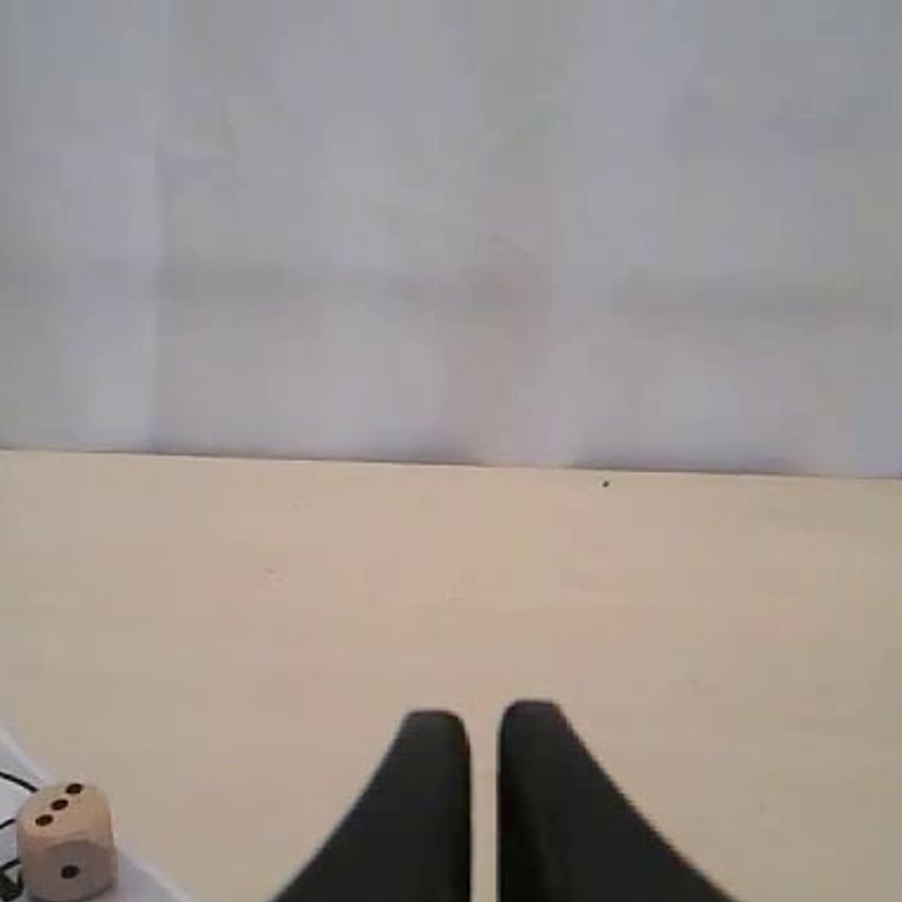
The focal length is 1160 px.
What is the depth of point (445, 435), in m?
0.719
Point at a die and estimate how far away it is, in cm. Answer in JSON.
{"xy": [64, 827], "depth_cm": 38.3}
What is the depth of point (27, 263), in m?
0.661
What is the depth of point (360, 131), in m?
0.628
